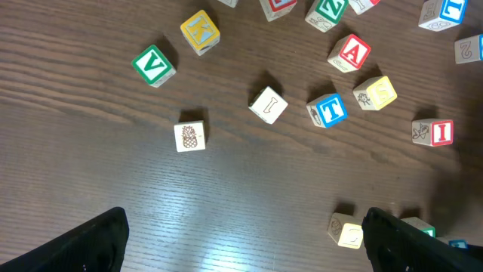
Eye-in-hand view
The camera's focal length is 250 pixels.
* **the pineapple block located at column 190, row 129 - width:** 3.1 cm
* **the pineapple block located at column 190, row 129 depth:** 26.1 cm
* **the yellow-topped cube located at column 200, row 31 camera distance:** 25.0 cm
